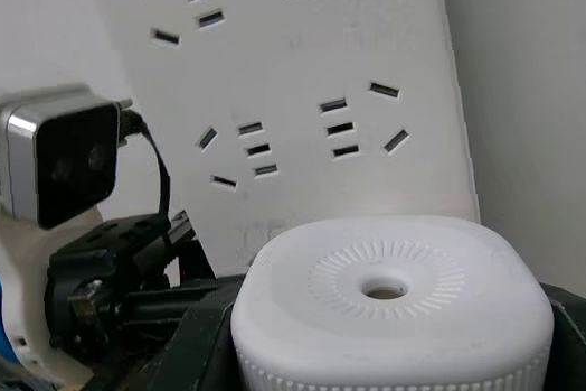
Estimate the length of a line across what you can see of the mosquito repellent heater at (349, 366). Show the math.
True size ≈ 4.9 cm
Opposite edges: (240, 366), (546, 366)
Size in pixels = 546 − 240 = 306 px
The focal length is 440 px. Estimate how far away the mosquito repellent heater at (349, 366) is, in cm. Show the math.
Depth = focal length × true size / size in pixels = 440 × 4.9 / 306 = 7.0 cm
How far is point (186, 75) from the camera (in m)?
0.112
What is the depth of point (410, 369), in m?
0.062
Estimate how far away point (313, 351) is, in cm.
6.5
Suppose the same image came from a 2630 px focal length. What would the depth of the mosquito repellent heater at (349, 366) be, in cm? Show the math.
Depth = focal length × true size / size in pixels = 2630 × 4.9 / 306 = 42.1 cm
